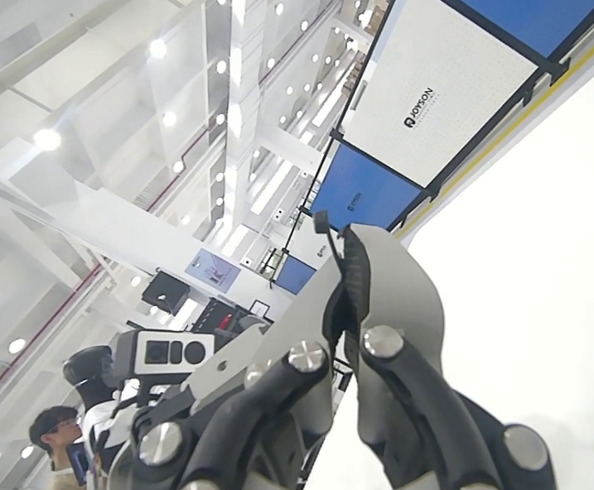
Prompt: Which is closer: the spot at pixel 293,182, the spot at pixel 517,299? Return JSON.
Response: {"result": "spot at pixel 517,299"}

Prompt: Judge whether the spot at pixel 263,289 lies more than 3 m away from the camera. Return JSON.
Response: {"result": true}

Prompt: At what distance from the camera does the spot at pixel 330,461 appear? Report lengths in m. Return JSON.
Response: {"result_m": 0.53}

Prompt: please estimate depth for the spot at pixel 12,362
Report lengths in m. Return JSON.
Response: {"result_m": 7.27}

